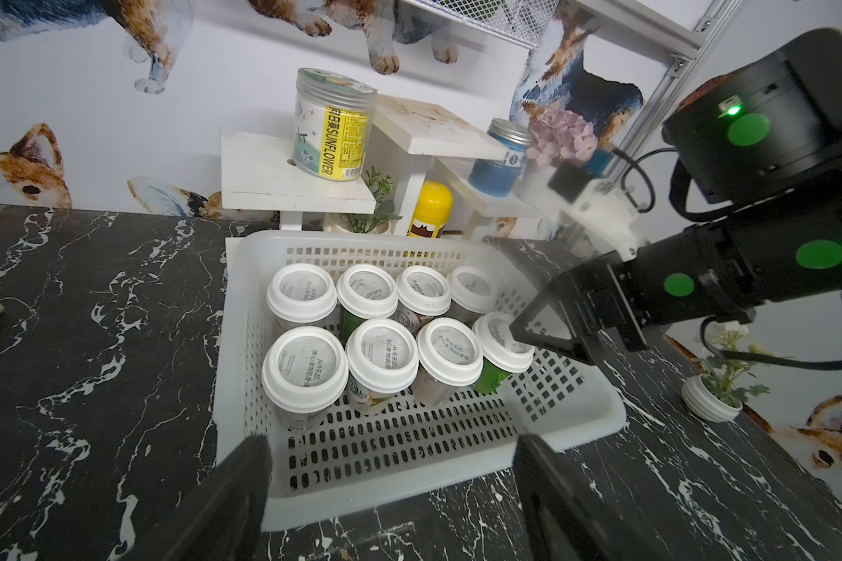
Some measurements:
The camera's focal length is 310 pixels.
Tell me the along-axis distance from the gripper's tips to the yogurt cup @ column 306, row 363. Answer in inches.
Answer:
~5.7 inches
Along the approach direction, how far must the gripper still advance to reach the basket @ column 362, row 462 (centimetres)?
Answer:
~12.4 centimetres
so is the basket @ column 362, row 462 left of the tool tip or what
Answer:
Yes
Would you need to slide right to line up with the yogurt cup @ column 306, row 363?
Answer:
No
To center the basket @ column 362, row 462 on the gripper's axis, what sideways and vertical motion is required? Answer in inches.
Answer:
Left by 1.2 inches, then down by 7.5 inches
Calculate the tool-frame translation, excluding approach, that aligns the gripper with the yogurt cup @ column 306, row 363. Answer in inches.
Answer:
Left by 3.0 inches, then down by 3.8 inches
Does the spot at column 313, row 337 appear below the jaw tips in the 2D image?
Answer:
No
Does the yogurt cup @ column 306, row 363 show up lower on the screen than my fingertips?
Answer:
No
